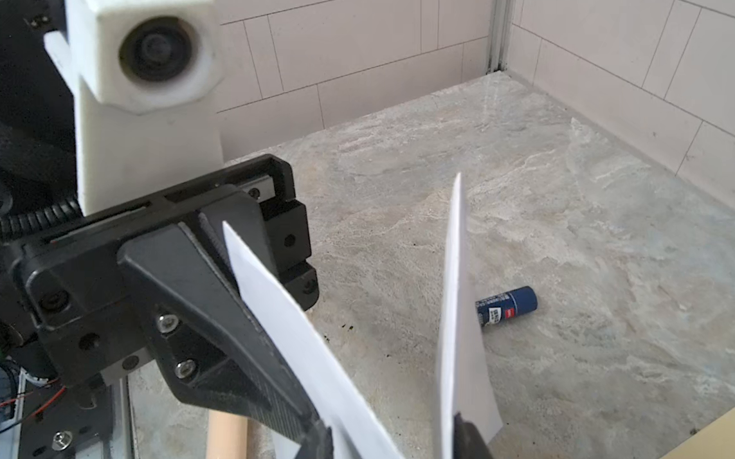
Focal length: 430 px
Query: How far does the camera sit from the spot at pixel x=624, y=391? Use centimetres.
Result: 39.8 centimetres
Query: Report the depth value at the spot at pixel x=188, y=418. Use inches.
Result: 16.4 inches
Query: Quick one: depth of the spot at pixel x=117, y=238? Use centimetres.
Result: 14.6 centimetres
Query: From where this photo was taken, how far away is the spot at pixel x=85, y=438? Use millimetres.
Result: 400 millimetres
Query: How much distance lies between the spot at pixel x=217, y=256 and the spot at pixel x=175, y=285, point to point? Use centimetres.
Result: 1.7 centimetres
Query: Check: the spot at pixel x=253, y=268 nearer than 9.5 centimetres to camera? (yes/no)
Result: no
